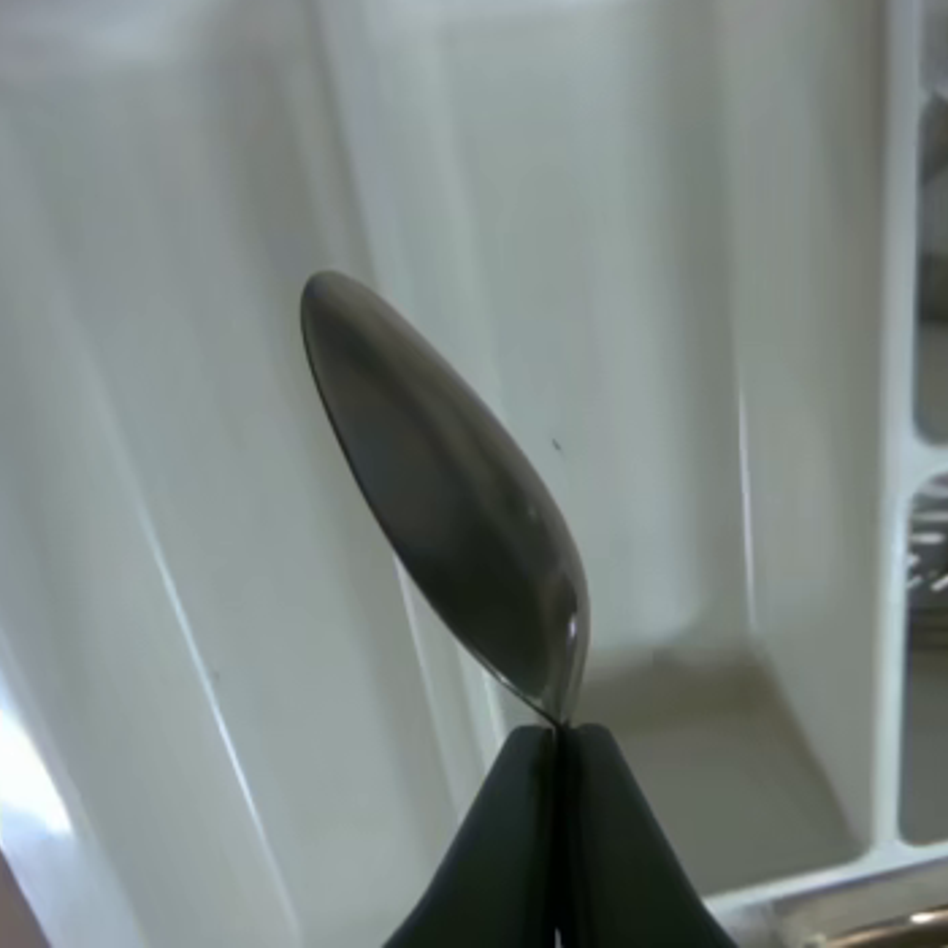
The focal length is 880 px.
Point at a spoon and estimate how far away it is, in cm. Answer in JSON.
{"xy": [461, 502], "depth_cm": 10.0}
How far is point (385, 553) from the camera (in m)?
0.20
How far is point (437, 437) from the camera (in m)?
0.10
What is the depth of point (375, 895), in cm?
23.9
